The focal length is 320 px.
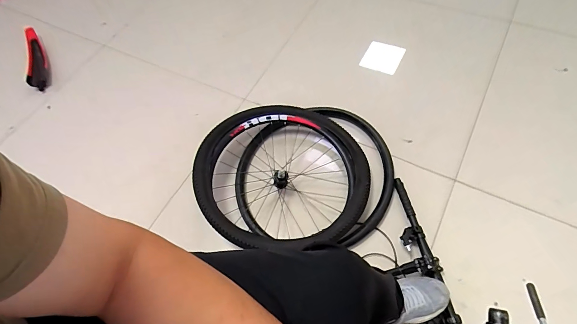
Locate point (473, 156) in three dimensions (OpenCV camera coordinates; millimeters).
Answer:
(588, -18, 1003)

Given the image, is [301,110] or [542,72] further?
[542,72]

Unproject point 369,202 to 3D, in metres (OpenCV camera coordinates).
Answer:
(0.240, 0.120, 0.935)

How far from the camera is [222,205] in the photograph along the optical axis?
3.096 feet

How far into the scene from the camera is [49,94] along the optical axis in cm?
140.4

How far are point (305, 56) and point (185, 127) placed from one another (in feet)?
2.084

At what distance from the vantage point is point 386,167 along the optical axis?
3.286 ft

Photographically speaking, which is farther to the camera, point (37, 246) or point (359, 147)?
point (359, 147)

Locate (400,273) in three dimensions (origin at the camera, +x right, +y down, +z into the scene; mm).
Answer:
(291, 292, 822)

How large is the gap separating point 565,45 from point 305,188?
1320mm

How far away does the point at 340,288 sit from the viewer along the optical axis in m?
0.368

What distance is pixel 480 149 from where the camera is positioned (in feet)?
3.321

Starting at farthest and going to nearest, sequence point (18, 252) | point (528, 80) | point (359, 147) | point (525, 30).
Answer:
1. point (525, 30)
2. point (528, 80)
3. point (359, 147)
4. point (18, 252)

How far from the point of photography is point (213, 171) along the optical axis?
976 mm

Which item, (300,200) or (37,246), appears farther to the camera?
(300,200)

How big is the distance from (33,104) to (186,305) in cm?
157.0

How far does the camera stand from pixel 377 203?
3.098ft

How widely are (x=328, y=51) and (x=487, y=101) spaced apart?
2.516 ft

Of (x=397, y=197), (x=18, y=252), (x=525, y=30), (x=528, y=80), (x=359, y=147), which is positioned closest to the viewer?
(x=18, y=252)

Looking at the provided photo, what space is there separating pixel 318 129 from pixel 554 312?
784 millimetres

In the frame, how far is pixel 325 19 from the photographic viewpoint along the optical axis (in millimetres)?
1508

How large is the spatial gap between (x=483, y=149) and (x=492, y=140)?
1.87 inches

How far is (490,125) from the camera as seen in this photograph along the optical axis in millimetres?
1049
